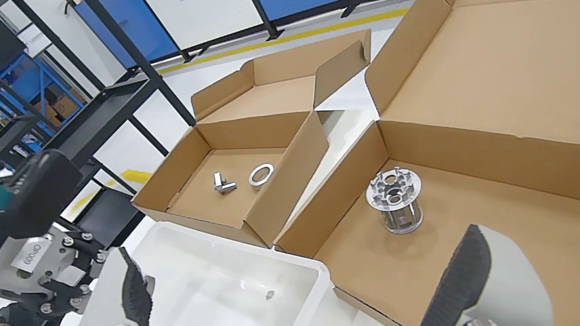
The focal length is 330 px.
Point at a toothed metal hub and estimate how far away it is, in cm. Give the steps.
Pixel: (392, 193)
Edges: (368, 202), (416, 199)
Size in the image = √((416 − 368)² + (202 − 199)²) = 48 px
Actual size ≈ 4.9 cm
Depth = focal length × actual size / size in the image = 330 × 4.9 / 48 = 33.7 cm
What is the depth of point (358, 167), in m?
0.410
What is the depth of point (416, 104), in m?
0.376
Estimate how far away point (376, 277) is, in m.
0.348
